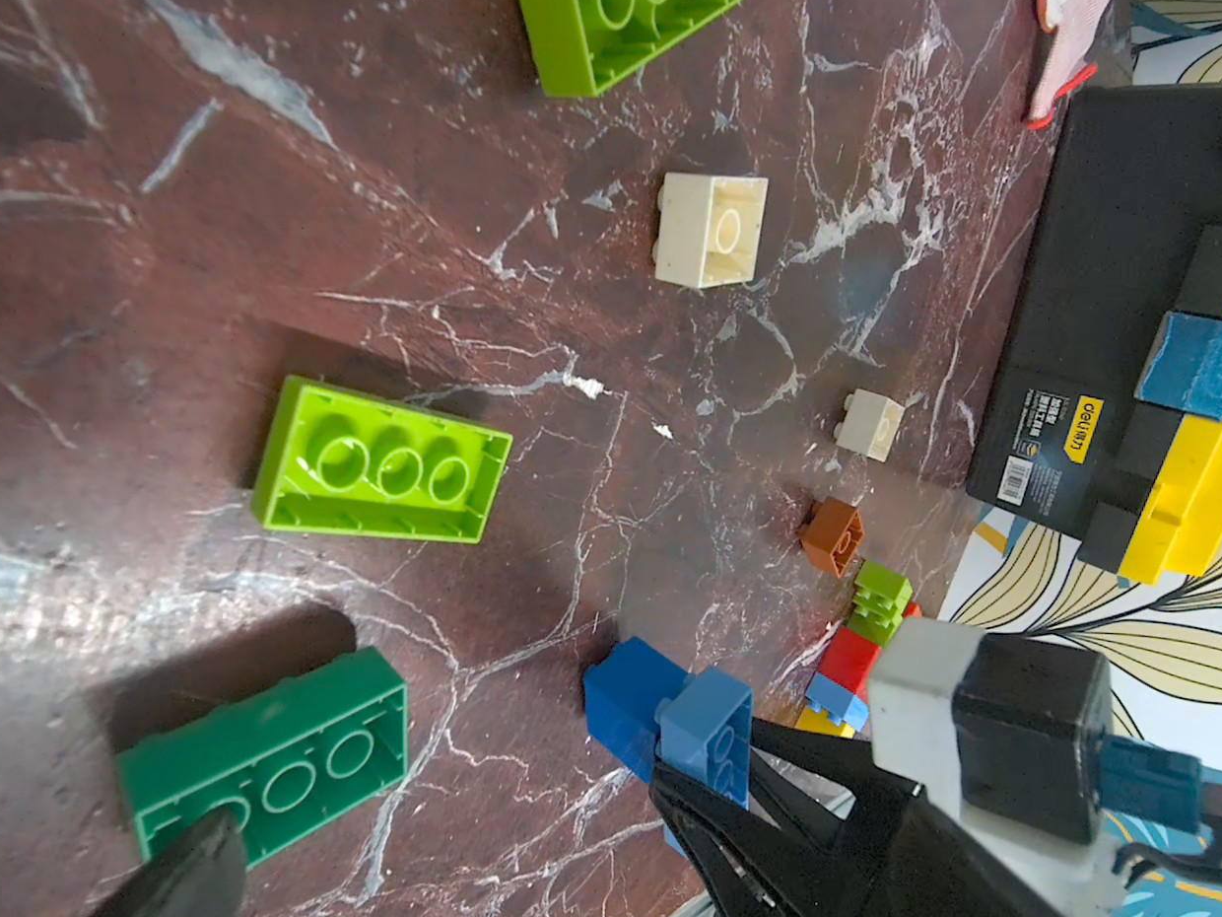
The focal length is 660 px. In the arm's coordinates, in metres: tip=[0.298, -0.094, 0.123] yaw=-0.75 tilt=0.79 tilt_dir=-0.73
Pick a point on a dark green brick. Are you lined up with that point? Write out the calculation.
Dark green brick: pixel (269, 767)
Where the gripper would land if lowered vertically: (261, 534)
Offset right in the picture ≈ -0.017 m
Offset up in the picture ≈ -0.047 m
Picture right, in the arm's axes = (cos(yaw), sin(yaw)) = (cos(-0.75), sin(-0.75)) = (0.732, -0.682)
Picture up, in the arm's axes = (-sin(yaw), cos(yaw)) = (0.682, 0.732)
Move = offset right × picture right + offset up × picture up = -0.017 × (0.732, -0.682) + (-0.047) × (0.682, 0.732) = (-0.044, -0.023) m
New position = tip + move = (0.298, -0.094) + (-0.044, -0.023) = (0.254, -0.117) m
Distance to move = √((-0.044)² + (-0.023)²) = 0.050 m
Lined up (within 0.02 m)? 0.050 ≥ 0.02, so no
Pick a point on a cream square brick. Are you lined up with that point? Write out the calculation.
Cream square brick: pixel (710, 229)
Where the gripper would land if lowered vertically: (261, 534)
Offset right in the picture ≈ 0.143 m
Offset up in the picture ≈ 0.055 m
Picture right, in the arm's axes = (cos(yaw), sin(yaw)) = (cos(-0.75), sin(-0.75)) = (0.732, -0.682)
Picture up, in the arm's axes = (-sin(yaw), cos(yaw)) = (0.682, 0.732)
Move = offset right × picture right + offset up × picture up = 0.143 × (0.732, -0.682) + 0.055 × (0.682, 0.732) = (0.142, -0.057) m
New position = tip + move = (0.298, -0.094) + (0.142, -0.057) = (0.440, -0.151) m
Distance to move = √(0.142² + (-0.057)²) = 0.153 m
Lined up (within 0.02 m)? 0.153 ≥ 0.02, so no
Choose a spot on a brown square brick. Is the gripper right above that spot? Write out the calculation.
Brown square brick: pixel (835, 533)
Where the gripper would land if lowered vertically: (261, 534)
Offset right in the picture ≈ 0.292 m
Offset up in the picture ≈ -0.118 m
Picture right, in the arm's axes = (cos(yaw), sin(yaw)) = (cos(-0.75), sin(-0.75)) = (0.732, -0.682)
Picture up, in the arm's axes = (-sin(yaw), cos(yaw)) = (0.682, 0.732)
Move = offset right × picture right + offset up × picture up = 0.292 × (0.732, -0.682) + (-0.118) × (0.682, 0.732) = (0.133, -0.286) m
New position = tip + move = (0.298, -0.094) + (0.133, -0.286) = (0.431, -0.380) m
Distance to move = √(0.133² + (-0.286)²) = 0.315 m
Lined up (within 0.02 m)? 0.315 ≥ 0.02, so no
